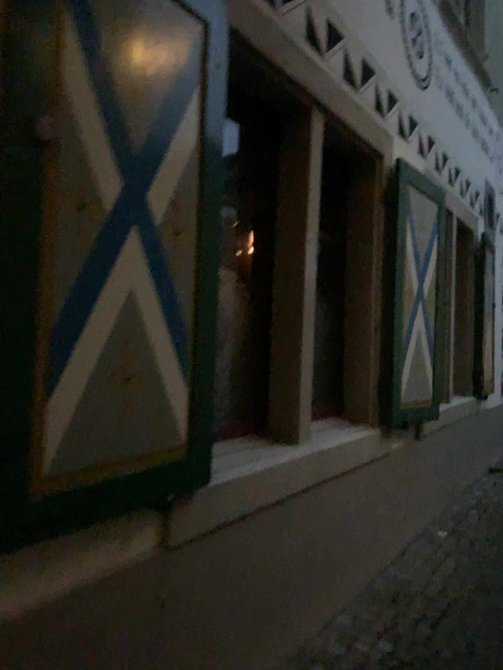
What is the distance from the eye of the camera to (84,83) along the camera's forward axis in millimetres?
1308

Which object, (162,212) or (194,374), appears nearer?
(162,212)

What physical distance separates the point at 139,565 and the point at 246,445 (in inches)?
32.8

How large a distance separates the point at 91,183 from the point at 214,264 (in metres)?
0.53

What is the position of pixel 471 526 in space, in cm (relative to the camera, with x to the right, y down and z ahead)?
(154, 139, 390)

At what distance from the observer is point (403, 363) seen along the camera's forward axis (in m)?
3.29

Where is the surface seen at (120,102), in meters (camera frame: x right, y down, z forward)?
(-0.33, -0.57, 1.41)

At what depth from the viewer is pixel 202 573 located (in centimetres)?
182

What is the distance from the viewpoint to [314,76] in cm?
247

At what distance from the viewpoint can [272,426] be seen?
2480 millimetres

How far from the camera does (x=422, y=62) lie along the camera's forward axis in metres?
3.91

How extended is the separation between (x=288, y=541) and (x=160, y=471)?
3.13 feet

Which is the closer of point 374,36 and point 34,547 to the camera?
point 34,547

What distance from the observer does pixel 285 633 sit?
2.28 m

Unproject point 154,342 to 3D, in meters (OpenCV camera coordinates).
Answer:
(-0.26, 0.04, 1.54)

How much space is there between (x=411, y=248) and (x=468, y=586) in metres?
1.91

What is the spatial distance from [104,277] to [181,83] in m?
0.64

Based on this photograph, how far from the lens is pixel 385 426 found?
3170 mm

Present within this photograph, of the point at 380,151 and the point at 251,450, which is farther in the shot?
the point at 380,151

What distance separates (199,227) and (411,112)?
102 inches

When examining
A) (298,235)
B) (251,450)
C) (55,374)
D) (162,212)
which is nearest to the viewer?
(55,374)

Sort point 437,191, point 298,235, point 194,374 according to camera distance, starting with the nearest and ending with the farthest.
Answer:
1. point 194,374
2. point 298,235
3. point 437,191

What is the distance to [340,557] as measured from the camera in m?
2.71
